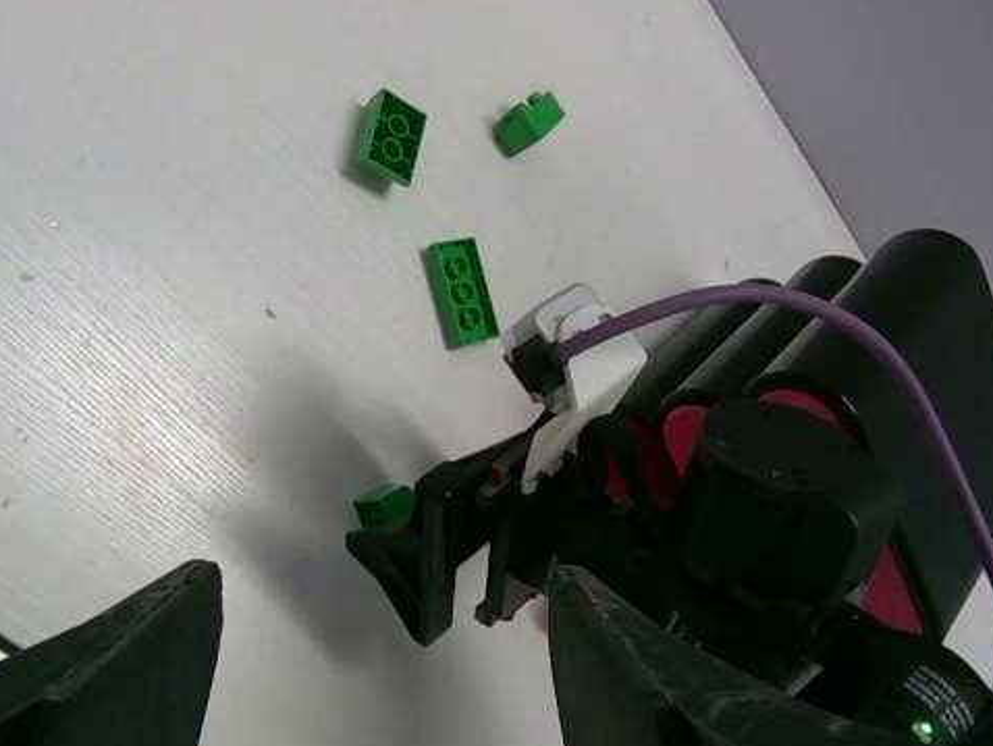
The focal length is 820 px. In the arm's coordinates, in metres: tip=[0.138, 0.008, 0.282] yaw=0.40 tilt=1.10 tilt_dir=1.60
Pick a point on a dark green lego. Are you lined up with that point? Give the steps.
Dark green lego: at (391, 134)
Going straight down, the gripper lands at: (53, 569)
Error right in the picture ~ 0.164 m
Error up in the picture ~ 0.249 m
Picture right, in the arm's axes = (cos(yaw), sin(yaw)) = (cos(0.40), sin(0.40)) = (0.921, 0.389)
Picture up, in the arm's axes = (-sin(yaw), cos(yaw)) = (-0.389, 0.921)
Move = error right * picture right + error up * picture up = 0.164 * (0.921, 0.389) + 0.249 * (-0.389, 0.921) = (0.054, 0.293) m
Goal = tip + move = (0.138, 0.008) + (0.054, 0.293) = (0.192, 0.301) m
Length of the move = sqrt(0.054**2 + 0.293**2) = 0.298 m
Lined up (within 0.02 m)? 0.298 >= 0.02, so no
